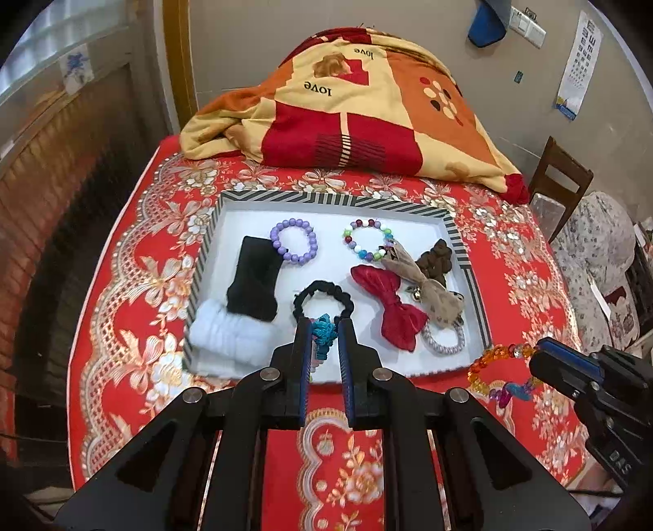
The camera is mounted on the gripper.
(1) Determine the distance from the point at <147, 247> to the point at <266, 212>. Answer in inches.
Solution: 6.9 in
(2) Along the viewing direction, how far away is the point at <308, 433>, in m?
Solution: 0.204 m
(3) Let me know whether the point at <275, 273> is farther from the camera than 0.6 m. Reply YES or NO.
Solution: NO
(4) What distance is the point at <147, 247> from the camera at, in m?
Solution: 0.281 m
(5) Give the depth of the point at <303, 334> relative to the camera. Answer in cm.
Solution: 10.5 cm
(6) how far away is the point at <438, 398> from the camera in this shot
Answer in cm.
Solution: 6.9 cm
